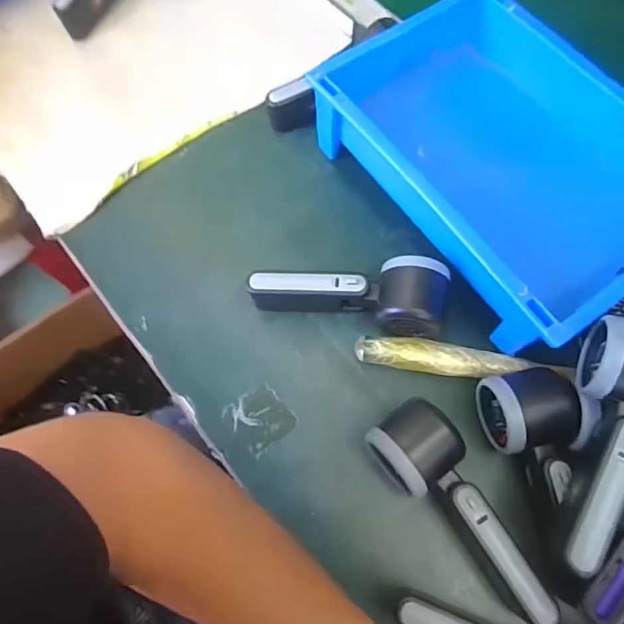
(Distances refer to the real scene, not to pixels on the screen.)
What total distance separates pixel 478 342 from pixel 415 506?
0.146 metres

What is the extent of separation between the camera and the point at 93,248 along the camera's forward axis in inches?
18.16

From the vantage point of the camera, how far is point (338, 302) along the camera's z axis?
41.0 centimetres

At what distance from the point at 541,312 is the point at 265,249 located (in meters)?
0.245

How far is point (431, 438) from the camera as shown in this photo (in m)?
0.343

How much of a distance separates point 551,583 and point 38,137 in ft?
2.091

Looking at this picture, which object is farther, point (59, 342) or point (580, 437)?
point (59, 342)

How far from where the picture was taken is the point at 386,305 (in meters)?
0.396

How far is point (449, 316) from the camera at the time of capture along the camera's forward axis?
0.419m

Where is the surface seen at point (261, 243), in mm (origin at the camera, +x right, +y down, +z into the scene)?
(-48, -66, 460)

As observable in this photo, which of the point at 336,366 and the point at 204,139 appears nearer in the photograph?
the point at 336,366

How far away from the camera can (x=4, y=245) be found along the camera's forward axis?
782mm

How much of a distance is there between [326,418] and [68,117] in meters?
0.443

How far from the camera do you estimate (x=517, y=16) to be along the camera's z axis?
446 mm

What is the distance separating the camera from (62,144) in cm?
53.3

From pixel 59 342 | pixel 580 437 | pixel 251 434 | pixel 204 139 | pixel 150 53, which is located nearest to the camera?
pixel 580 437

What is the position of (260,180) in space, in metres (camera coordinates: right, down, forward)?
(-0.052, -0.133, 0.486)

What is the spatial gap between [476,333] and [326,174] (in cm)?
21.3

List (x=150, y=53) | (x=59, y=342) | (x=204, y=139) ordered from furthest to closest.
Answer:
(x=59, y=342) > (x=150, y=53) > (x=204, y=139)

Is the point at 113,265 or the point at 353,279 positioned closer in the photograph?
the point at 353,279

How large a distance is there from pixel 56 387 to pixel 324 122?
844mm

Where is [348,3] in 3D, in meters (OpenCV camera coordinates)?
(0.042, -0.361, 0.562)

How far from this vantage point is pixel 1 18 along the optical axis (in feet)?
1.797
